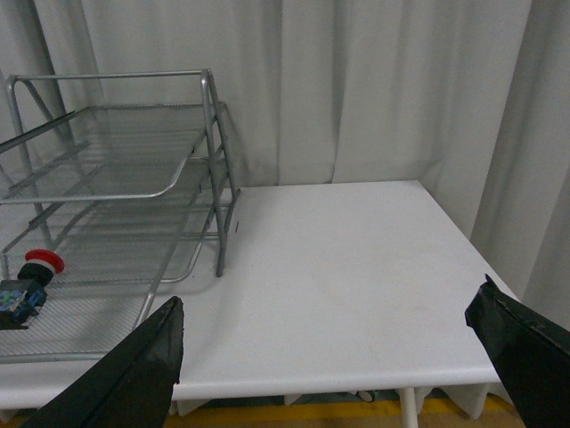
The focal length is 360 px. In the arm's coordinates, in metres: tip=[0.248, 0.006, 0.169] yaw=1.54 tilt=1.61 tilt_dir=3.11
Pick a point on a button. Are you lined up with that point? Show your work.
Button: at (28, 285)
Going straight down, the gripper lands: below the image
Offset right in the image ≈ -0.301 m
Offset up in the image ≈ 0.233 m
Image right, in the arm's axes = (cos(yaw), sin(yaw)) = (cos(1.54), sin(1.54)) = (0.031, 1.000)
Image up, in the arm's axes = (-sin(yaw), cos(yaw)) = (-1.000, 0.031)
Move = offset right · image right + offset up · image up = -0.301 · (0.031, 1.000) + 0.233 · (-1.000, 0.031) = (-0.242, -0.294) m
Target = tip + move = (0.248, 0.006) + (-0.242, -0.294) = (0.006, -0.288) m
Distance to move = √((-0.242)² + (-0.294)²) = 0.381 m
Lined up (within 0.02 m)? 0.381 ≥ 0.02, so no
